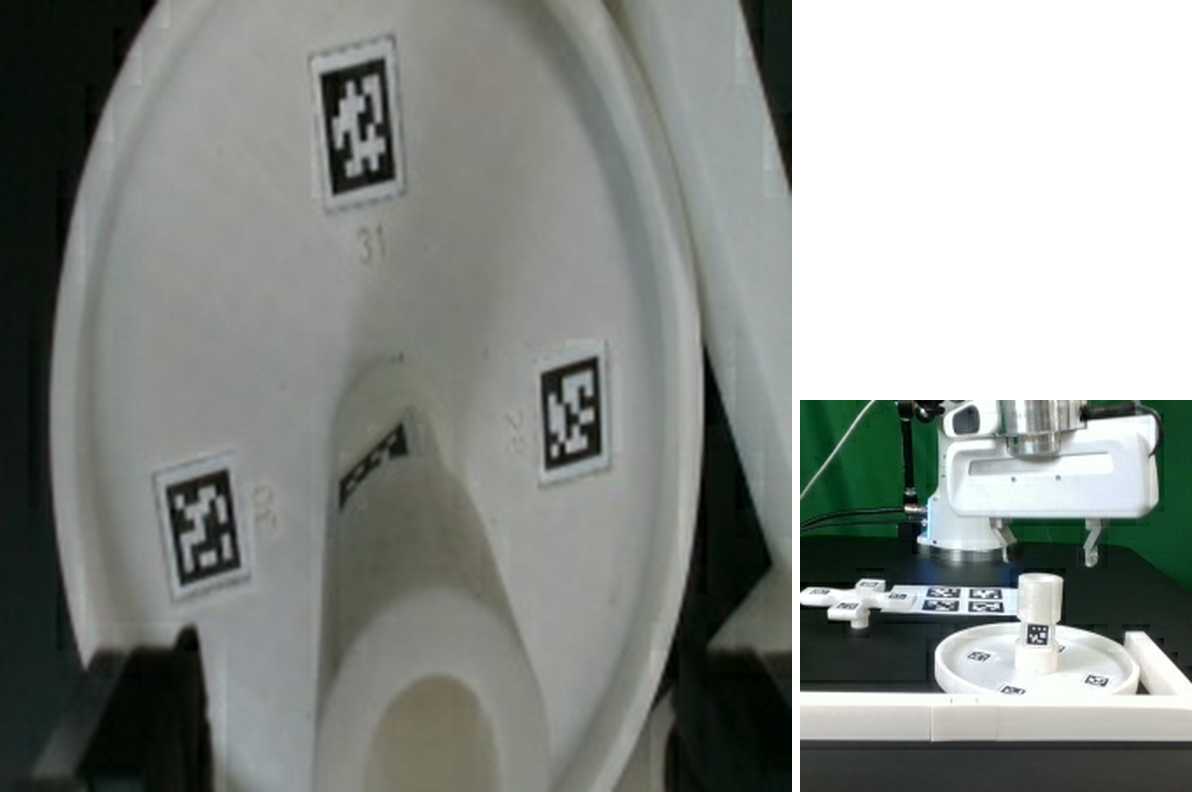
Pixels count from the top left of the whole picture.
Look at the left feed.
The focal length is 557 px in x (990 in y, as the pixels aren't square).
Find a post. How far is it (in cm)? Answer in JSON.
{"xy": [426, 672], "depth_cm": 9.2}
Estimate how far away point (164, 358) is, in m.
0.17
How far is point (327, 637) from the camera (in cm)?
10.5
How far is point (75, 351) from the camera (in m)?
0.16
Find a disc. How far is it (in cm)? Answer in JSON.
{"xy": [461, 248], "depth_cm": 17.5}
